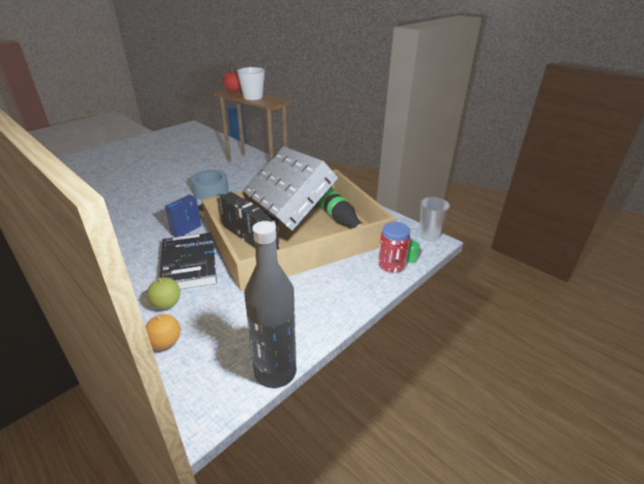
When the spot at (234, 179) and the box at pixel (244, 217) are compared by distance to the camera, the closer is the box at pixel (244, 217).
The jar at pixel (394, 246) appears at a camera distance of 90.6 cm.
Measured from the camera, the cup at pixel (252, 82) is 121.3 cm away.
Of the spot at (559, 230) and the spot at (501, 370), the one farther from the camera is the spot at (559, 230).
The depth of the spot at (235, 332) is 80.3 cm.
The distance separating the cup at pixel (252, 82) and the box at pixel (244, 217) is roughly 46.8 cm.
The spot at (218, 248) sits 101.8 cm from the camera.
